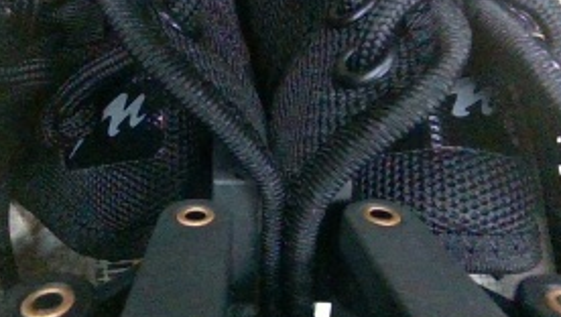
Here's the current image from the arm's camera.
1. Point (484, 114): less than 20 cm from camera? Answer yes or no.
Yes
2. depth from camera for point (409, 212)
8.0 cm
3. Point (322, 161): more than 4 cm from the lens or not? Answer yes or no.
Yes
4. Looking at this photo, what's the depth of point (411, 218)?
7.8 cm
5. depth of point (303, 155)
8.6 cm
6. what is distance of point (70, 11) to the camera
8.8 cm
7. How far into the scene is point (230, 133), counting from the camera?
7.9 cm
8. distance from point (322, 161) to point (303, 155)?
0.6 cm
